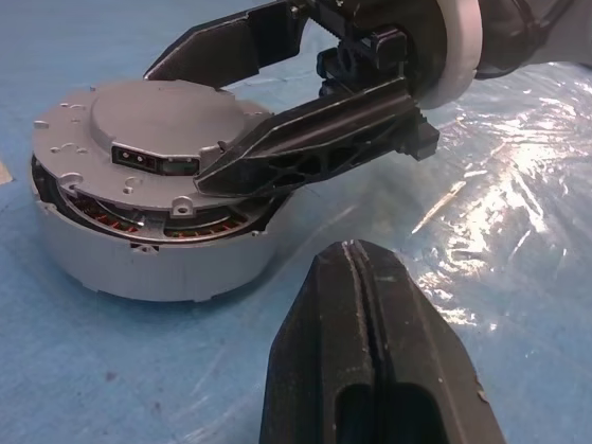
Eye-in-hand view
Operator: Now determine: the point at (581, 16) or the motor housing at (155, 262), which is farther from the camera?
Robot: point at (581, 16)
Operator: nearer the camera? the point at (113, 232) or the point at (588, 286)
Robot: point at (113, 232)
Operator: What depth does the camera see the point at (137, 225) at, in cm? Number only.
Robot: 12.4
Operator: Compute the depth of the point at (244, 313) in camera coordinates. Give it in cm. Number only.
Robot: 15.1
Operator: Under 8.7 centimetres from the camera, the point at (340, 166)? (Y/N)
Robot: N
Operator: I want to know how far the point at (315, 361) is from the camera. Give it in cm. Number only.
Robot: 6.2
Operator: What's the straight distance from the motor housing at (155, 262) over to the point at (588, 286), in cm? Number only.
Robot: 20.5
